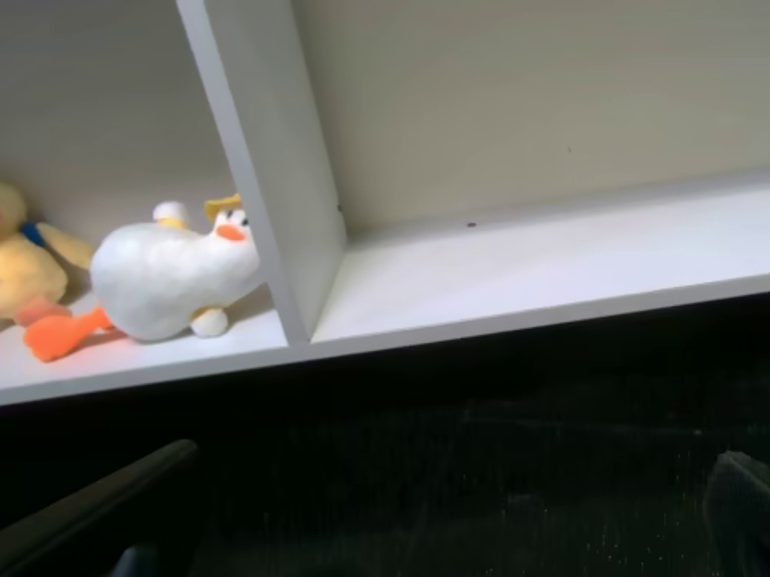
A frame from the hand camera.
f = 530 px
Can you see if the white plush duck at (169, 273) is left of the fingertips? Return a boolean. true
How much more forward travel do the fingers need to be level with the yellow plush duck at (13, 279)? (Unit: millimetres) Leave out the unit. 272
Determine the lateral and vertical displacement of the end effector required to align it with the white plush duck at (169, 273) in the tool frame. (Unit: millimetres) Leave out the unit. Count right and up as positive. (-189, -73)
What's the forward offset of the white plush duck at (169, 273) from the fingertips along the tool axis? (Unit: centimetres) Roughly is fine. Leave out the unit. 22
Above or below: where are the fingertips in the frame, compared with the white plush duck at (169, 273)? below
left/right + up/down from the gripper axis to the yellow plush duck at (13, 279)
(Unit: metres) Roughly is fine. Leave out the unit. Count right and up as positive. (-0.34, -0.10)
